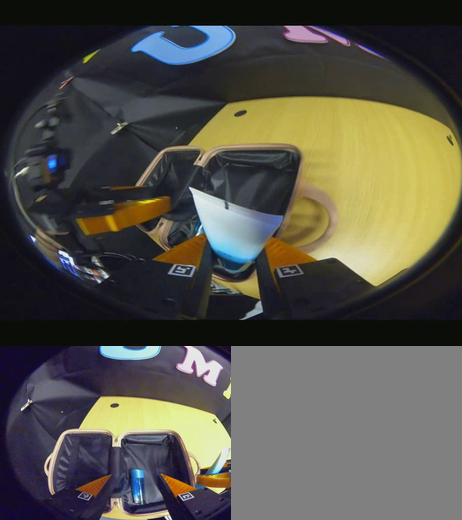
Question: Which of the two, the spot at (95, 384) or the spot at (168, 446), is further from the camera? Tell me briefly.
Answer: Probably the spot at (95, 384).

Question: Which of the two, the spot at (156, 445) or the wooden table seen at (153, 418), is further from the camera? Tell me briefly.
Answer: Probably the wooden table seen at (153, 418).

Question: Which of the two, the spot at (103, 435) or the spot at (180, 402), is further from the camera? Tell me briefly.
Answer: Probably the spot at (180, 402).

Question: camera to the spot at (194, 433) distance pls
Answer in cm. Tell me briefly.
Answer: Maybe 30.8 cm.

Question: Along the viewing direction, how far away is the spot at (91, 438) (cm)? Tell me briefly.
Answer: About 29.7 cm.

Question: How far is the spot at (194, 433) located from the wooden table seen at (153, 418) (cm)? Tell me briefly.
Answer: About 23.8 cm.

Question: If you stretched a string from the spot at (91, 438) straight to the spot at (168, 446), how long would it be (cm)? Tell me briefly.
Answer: Around 26.6 cm, point to point.

